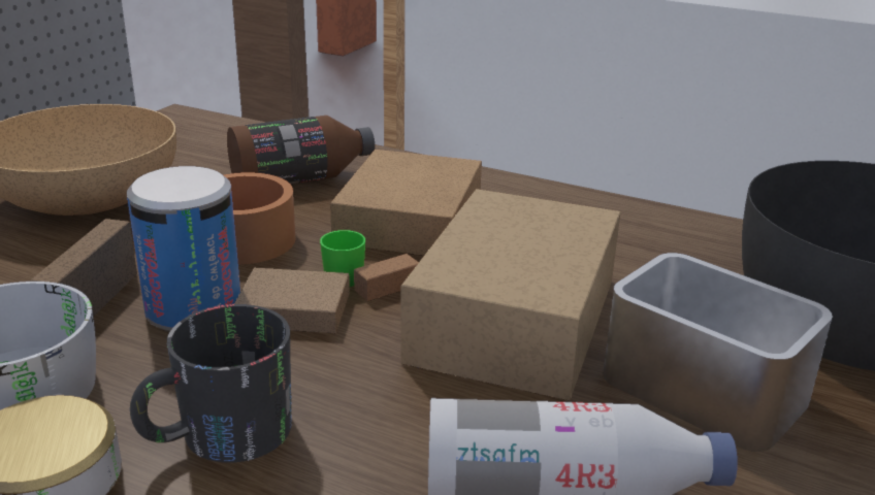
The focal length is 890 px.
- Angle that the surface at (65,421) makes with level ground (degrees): 0
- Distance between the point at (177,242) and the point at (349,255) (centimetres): 14.6
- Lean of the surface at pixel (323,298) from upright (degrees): 90
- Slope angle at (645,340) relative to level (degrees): 90
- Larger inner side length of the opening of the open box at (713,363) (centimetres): 11.5
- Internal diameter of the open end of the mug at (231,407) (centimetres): 6.9
